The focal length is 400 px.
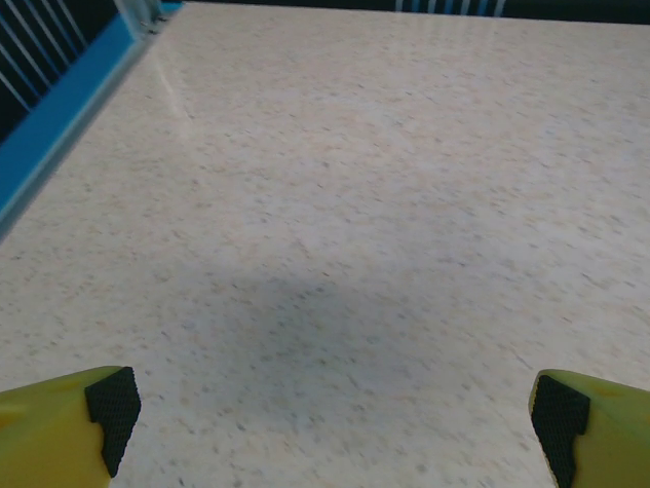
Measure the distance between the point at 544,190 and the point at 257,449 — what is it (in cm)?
26.1

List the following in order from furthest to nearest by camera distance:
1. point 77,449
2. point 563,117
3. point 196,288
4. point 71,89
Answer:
point 71,89, point 563,117, point 196,288, point 77,449

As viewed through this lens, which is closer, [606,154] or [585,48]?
[606,154]

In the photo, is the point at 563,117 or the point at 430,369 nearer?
the point at 430,369

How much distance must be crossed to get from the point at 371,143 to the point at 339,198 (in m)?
0.064

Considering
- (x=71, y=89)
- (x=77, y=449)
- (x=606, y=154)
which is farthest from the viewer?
(x=71, y=89)

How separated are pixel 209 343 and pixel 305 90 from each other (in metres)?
0.248

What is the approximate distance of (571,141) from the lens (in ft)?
1.052

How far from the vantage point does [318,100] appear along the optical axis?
0.364m

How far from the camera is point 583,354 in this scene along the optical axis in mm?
225

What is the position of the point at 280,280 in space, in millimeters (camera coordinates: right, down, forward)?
(-29, 24, 261)

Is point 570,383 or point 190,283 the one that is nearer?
point 570,383

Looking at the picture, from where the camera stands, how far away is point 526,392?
21.5cm

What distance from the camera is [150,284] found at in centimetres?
26.4

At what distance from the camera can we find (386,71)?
0.385m

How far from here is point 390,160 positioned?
0.317 m

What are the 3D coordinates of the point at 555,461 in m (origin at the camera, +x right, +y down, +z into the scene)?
(0.049, 0.047, 0.085)

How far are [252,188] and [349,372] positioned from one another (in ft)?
0.515

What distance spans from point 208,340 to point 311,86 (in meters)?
0.253

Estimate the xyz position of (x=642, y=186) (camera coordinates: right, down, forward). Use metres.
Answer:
(0.234, -0.042, 0.292)

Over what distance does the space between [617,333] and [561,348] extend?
0.036 meters

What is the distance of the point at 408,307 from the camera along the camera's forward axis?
0.246 meters

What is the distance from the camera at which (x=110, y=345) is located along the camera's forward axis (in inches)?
9.49
